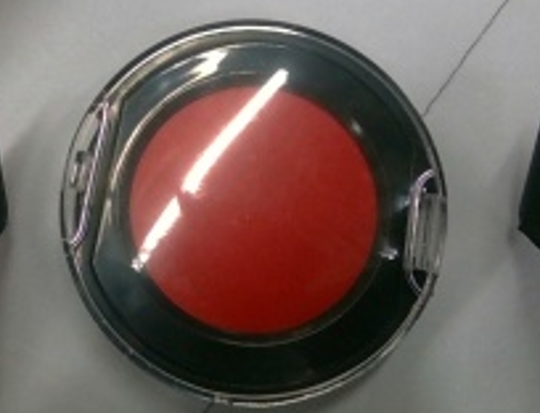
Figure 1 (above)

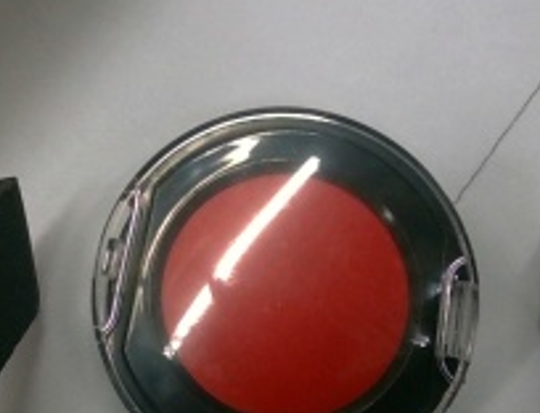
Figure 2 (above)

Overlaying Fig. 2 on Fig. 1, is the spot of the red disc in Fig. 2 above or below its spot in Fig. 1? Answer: below
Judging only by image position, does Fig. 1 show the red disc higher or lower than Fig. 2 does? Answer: higher
